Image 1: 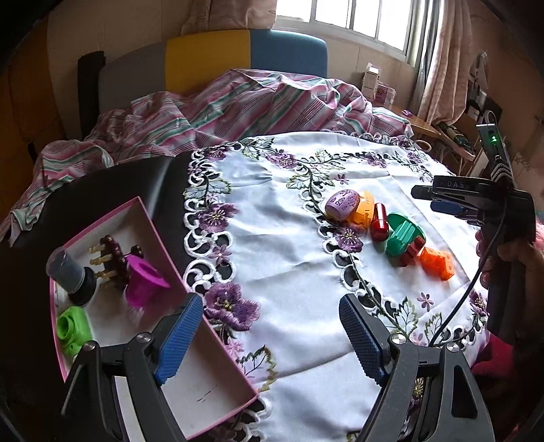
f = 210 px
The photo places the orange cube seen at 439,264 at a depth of 24.4 cm.
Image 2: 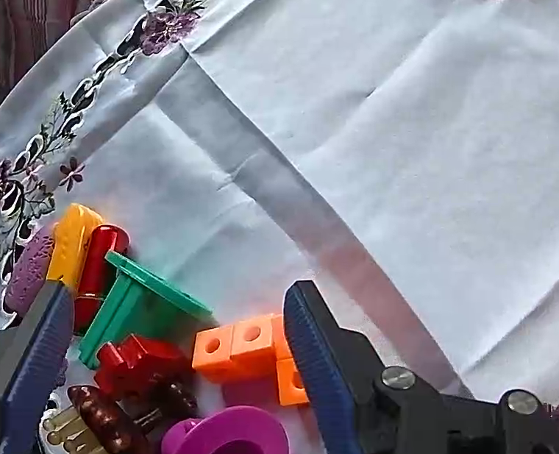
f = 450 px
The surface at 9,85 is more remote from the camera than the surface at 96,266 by 27.2 cm.
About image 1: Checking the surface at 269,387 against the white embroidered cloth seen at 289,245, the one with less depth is the surface at 269,387.
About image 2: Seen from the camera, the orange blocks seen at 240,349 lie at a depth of 19.3 cm.
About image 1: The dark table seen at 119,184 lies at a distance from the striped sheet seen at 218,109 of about 41.1 cm.
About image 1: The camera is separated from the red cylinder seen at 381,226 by 27.7 cm.
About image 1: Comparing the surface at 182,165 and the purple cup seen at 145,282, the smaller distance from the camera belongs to the purple cup seen at 145,282.
